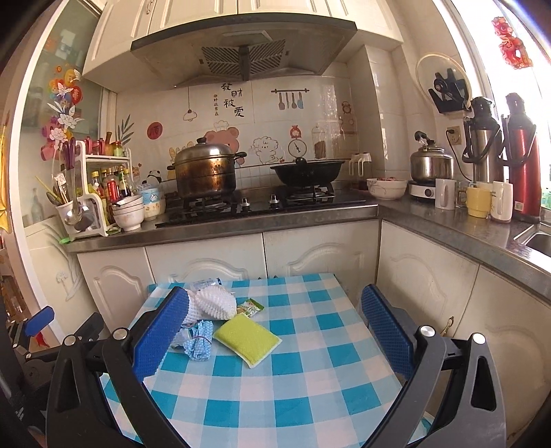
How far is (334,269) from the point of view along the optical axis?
0.718 metres

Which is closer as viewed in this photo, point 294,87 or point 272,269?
point 272,269

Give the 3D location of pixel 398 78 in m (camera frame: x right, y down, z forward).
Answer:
(0.654, -0.805, 0.786)

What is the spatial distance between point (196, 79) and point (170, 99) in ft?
0.626

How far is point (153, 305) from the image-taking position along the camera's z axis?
1.735ft

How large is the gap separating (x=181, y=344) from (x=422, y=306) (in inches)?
24.43

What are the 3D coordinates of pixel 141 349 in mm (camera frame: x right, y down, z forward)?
(-51, 46, 58)

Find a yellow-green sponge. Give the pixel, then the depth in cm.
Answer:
[247,338], 38.7 cm

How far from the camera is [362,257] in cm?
71.9

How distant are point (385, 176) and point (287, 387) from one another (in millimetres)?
974

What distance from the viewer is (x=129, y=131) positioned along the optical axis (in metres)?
0.949

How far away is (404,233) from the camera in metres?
0.554

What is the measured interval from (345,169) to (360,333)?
37.24 inches

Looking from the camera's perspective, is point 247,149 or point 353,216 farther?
point 247,149

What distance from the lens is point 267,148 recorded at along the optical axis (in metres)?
1.087

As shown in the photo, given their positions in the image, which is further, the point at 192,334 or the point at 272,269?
the point at 272,269

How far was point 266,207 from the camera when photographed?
706mm

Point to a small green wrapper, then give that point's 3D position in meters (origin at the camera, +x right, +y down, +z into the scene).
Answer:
[250,307], at (-0.065, 0.197, 0.496)

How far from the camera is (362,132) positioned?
104.6cm
